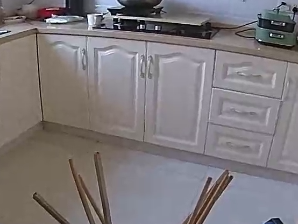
Would a ruler show the cream-cabinet kitchen @ (158, 91) as wider than 0.2 metres? (yes/no)

yes

